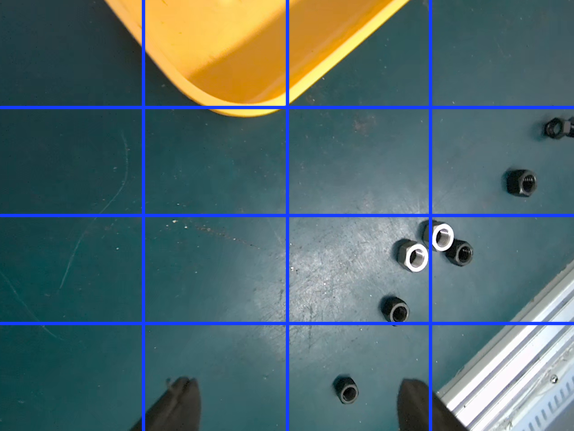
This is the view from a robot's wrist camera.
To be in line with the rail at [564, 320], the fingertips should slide 0.31m to the right.
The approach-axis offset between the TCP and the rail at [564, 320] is 0.21m.
